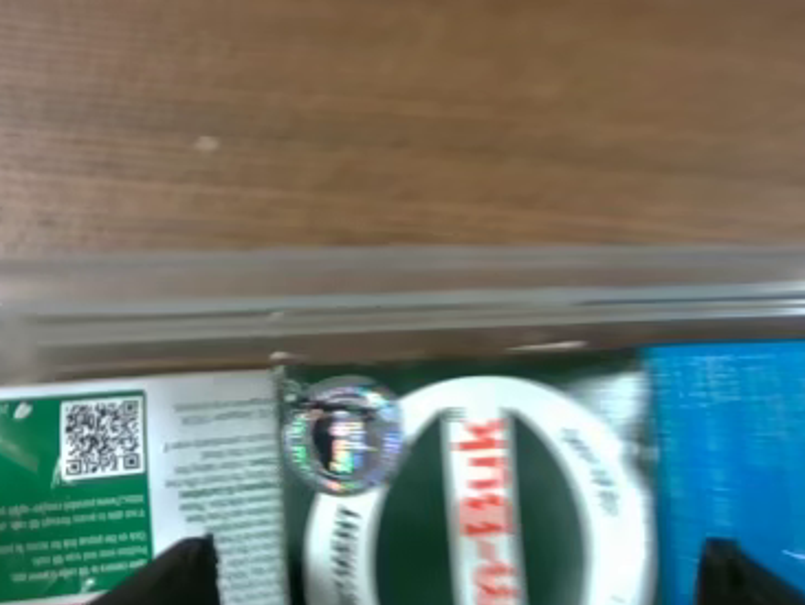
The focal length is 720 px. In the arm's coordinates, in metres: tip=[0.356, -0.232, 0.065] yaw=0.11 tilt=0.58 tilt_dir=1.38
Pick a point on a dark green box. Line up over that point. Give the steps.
Dark green box: at (460, 564)
Spot straight below the gripper: (434, 548)
Gap right in the picture ≈ 0.004 m
Gap up in the picture ≈ -0.002 m
Picture right, in the arm's axes = (cos(yaw), sin(yaw)) = (cos(0.11), sin(0.11)) = (0.994, 0.110)
Picture up, in the arm's axes = (-sin(yaw), cos(yaw)) = (-0.110, 0.994)
Move = gap right × picture right + gap up × picture up = 0.004 × (0.994, 0.110) + (-0.002) × (-0.110, 0.994) = (0.004, -0.002) m
Target = tip + move = (0.356, -0.232) + (0.004, -0.002) = (0.360, -0.234) m
Length of the move = √(0.004² + (-0.002)²) = 0.004 m
Lined up already (within 0.02 m)? 0.004 < 0.02, so yes
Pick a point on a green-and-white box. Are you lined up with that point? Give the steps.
Green-and-white box: at (64, 500)
Spot straight below the gripper: (434, 548)
Gap right in the picture ≈ -0.061 m
Gap up in the picture ≈ 0.005 m
Picture right, in the arm's axes = (cos(yaw), sin(yaw)) = (cos(0.11), sin(0.11)) = (0.994, 0.110)
Picture up, in the arm's axes = (-sin(yaw), cos(yaw)) = (-0.110, 0.994)
Move = gap right × picture right + gap up × picture up = -0.061 × (0.994, 0.110) + 0.005 × (-0.110, 0.994) = (-0.061, -0.002) m
Target = tip + move = (0.356, -0.232) + (-0.061, -0.002) = (0.295, -0.234) m
Length of the move = √((-0.061)² + (-0.002)²) = 0.061 m
Lined up (within 0.02 m)? 0.061 ≥ 0.02, so no
